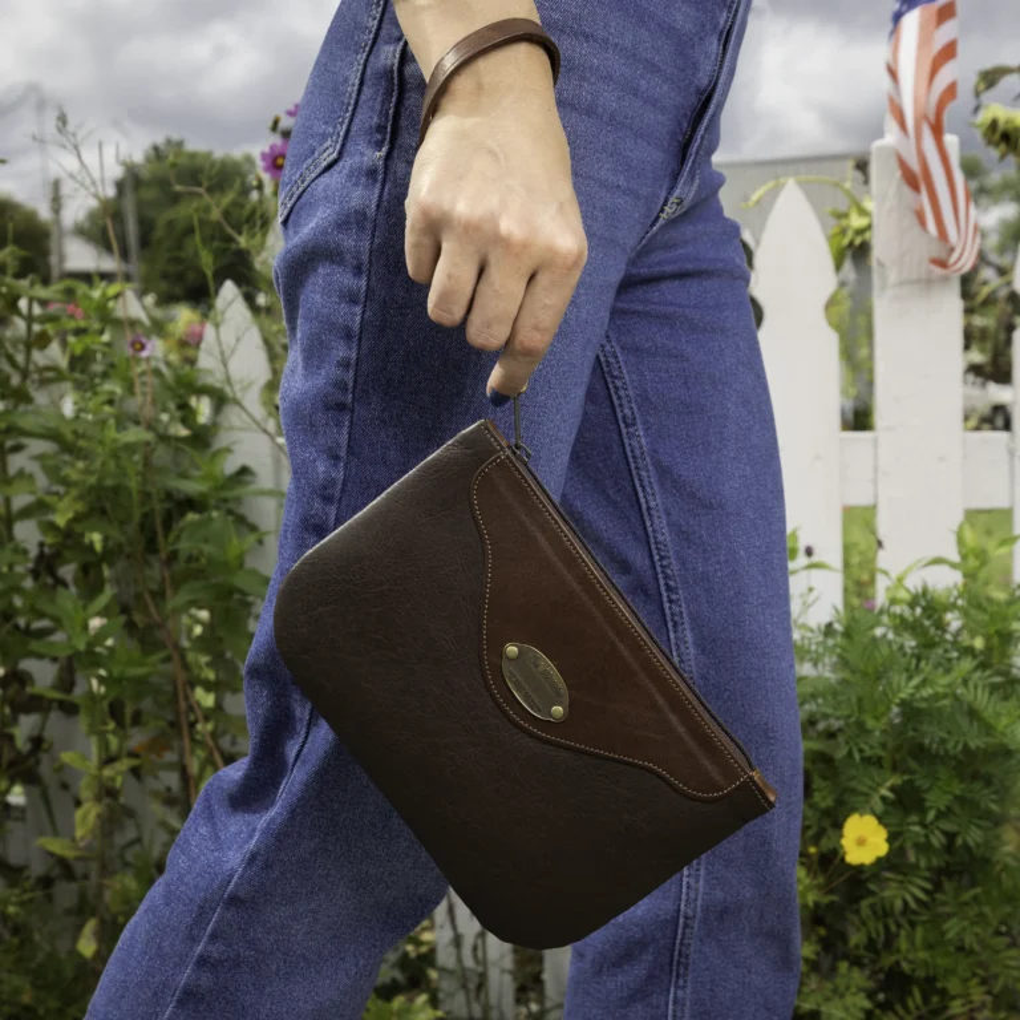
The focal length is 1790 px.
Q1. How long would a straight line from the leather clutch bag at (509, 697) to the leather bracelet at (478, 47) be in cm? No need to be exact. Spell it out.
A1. thirty centimetres

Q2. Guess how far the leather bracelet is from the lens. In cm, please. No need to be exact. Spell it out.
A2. eighty-one centimetres

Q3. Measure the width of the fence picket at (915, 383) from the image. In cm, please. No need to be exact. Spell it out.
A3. ten centimetres

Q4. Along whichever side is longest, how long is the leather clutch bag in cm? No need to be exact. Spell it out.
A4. twenty-three centimetres

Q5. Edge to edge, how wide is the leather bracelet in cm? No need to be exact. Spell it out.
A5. six centimetres

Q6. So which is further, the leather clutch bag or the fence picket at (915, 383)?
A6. the fence picket

